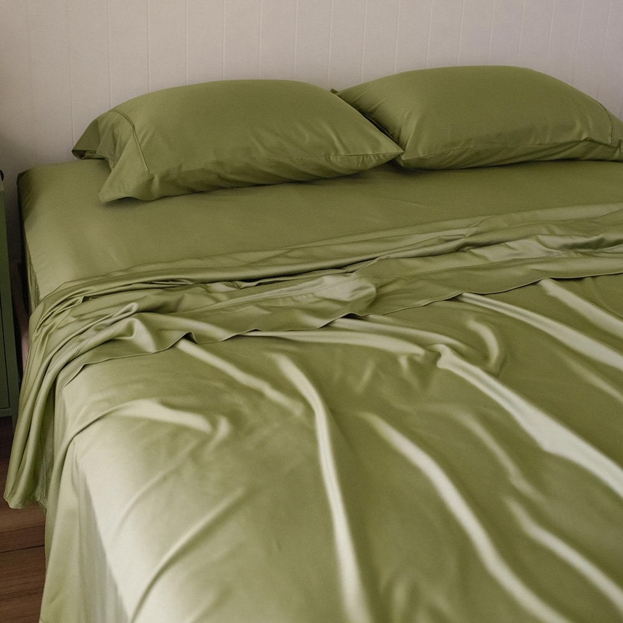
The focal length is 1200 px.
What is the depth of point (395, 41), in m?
3.15
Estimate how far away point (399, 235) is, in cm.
237.7
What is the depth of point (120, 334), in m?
2.03
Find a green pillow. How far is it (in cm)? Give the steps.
Pixel: (230, 139)
Endpoints: (73, 149), (390, 139)
Apparent size = √((390 - 73)² + (149 - 139)²) = 317 px
Actual size ≈ 69.0 cm
Distance = focal length × actual size / apparent size = 1200 × 69.0 / 317 = 261.2 cm
